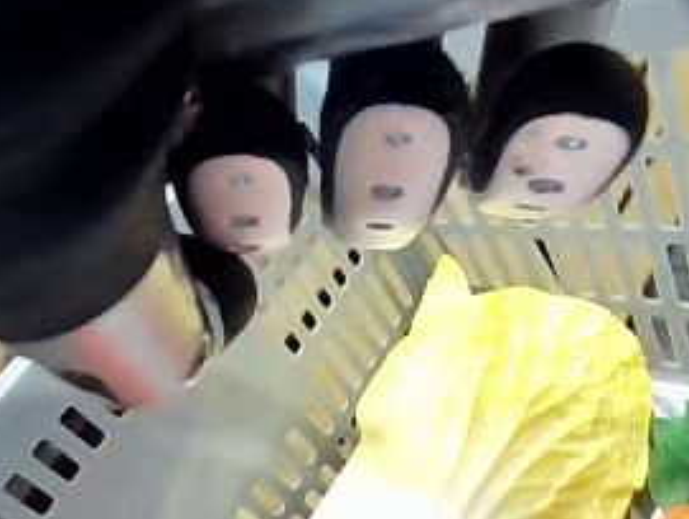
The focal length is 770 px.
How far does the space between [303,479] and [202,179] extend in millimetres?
243

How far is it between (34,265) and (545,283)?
27.5 cm

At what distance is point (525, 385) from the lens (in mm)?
271

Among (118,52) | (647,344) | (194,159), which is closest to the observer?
(118,52)

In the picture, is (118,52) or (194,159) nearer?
(118,52)

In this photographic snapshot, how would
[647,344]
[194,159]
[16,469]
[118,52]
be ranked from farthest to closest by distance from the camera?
[647,344]
[16,469]
[194,159]
[118,52]

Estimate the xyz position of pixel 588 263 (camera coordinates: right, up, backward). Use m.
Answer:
(0.091, -0.001, -0.303)

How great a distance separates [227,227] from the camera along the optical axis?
10.2 cm

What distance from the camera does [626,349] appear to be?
0.924ft

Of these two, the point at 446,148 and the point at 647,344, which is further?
the point at 647,344

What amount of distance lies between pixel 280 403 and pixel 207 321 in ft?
0.666

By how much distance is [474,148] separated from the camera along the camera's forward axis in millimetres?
107

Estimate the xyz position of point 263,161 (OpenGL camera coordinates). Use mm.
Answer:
(-10, 12, -92)

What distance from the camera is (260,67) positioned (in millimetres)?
82

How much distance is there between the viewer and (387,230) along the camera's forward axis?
11.0 cm

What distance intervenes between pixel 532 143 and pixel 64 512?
0.659 feet

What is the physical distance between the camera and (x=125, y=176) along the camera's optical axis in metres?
0.070

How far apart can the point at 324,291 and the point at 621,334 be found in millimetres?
110

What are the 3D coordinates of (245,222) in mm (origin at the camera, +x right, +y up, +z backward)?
(-13, 5, -102)

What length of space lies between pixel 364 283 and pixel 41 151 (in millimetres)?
268

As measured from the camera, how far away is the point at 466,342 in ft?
0.907

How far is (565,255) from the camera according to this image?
308 millimetres

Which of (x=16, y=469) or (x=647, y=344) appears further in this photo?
(x=647, y=344)
